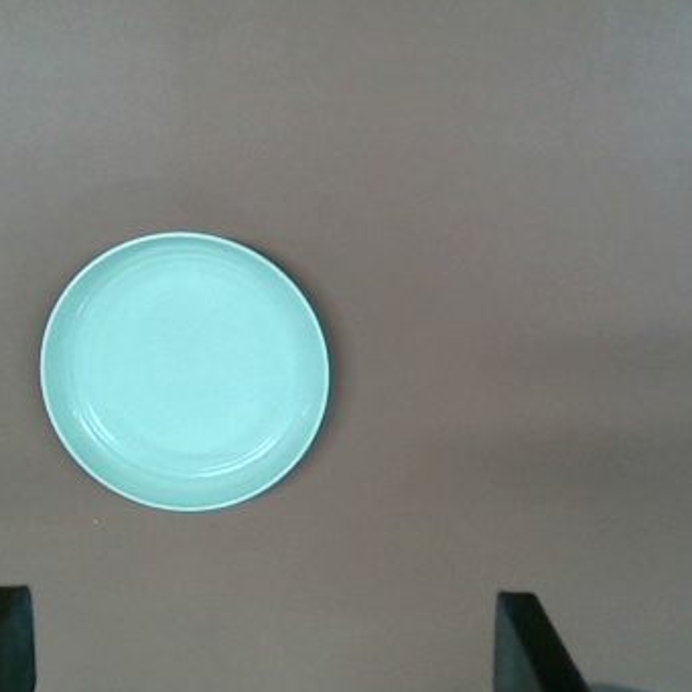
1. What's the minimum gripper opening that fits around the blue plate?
19.8 cm
